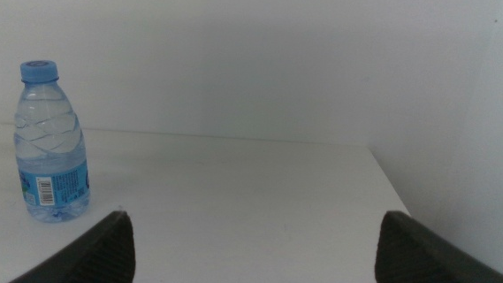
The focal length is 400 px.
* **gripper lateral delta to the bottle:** 7.4 inches to the left
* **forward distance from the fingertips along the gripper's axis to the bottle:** 10.3 inches
